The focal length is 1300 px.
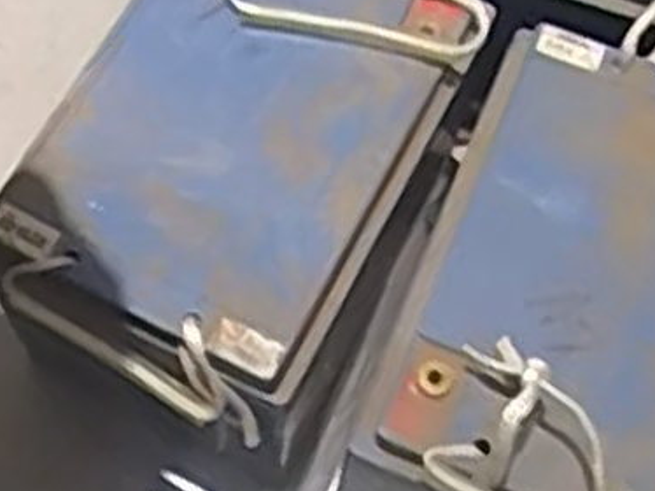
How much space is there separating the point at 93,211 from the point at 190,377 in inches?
3.31

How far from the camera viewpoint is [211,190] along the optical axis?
1.899ft

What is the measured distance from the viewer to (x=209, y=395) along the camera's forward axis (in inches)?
22.29

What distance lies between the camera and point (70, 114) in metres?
0.589

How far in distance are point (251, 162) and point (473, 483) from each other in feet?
0.556

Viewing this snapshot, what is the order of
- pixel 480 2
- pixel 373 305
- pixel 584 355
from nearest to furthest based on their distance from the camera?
pixel 584 355 → pixel 480 2 → pixel 373 305

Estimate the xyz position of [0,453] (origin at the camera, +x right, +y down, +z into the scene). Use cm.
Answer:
(-17.8, 11.3, 71.3)

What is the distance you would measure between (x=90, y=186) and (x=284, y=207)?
8.7 centimetres

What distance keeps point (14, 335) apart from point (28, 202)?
0.180m

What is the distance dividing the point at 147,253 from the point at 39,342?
19.5cm

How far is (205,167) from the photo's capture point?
22.93 inches

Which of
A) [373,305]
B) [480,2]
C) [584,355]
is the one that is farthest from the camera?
[373,305]

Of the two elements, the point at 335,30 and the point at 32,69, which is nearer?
the point at 335,30

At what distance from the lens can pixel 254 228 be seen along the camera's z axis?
57.1cm

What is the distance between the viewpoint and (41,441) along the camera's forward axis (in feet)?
2.363

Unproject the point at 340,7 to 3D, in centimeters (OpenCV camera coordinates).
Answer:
(0.6, -11.3, 61.4)

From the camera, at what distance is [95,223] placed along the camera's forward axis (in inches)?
22.34

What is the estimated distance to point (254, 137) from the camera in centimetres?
58.7

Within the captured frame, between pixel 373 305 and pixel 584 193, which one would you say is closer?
pixel 584 193

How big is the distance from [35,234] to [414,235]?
0.288 m

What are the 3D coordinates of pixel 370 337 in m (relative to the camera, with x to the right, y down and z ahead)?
(0.025, 0.053, 0.757)

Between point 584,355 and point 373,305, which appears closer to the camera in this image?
point 584,355

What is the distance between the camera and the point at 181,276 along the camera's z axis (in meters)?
0.561
